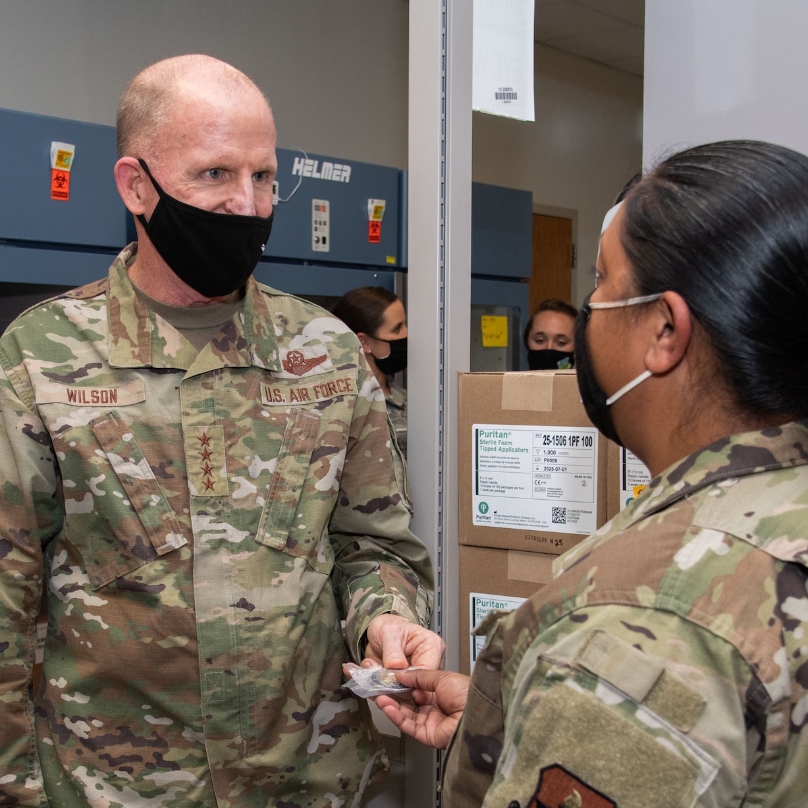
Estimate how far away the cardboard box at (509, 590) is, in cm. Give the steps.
Edge pixels: (469, 545), (469, 673)
Actual span ≈ 21.8 cm
Span in the image = 673 - 545 = 128 px
Focal length ≈ 950 px
Distance from the camera = focal length * actual span / span in the image = 950 * 21.8 / 128 = 161.8 cm
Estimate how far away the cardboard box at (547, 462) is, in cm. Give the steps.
Edge pixels: (537, 371), (537, 552)
Actual span ≈ 29.8 cm
Span in the image = 552 - 371 = 181 px
Distance from the camera = focal length * actual span / span in the image = 950 * 29.8 / 181 = 156.4 cm
